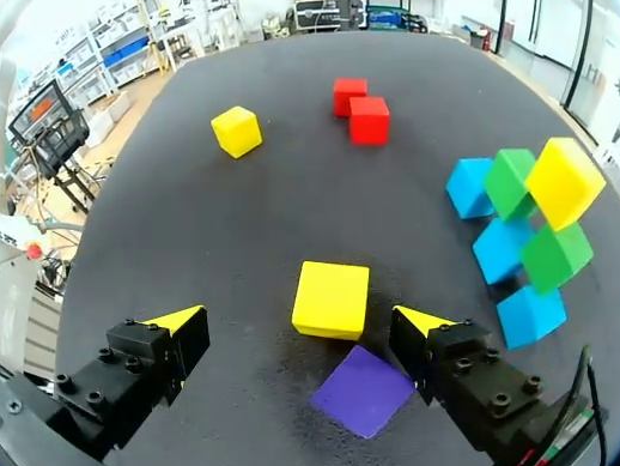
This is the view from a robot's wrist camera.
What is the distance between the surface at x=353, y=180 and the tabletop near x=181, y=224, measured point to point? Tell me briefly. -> Best guess: 13.2 cm.
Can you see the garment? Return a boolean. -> False
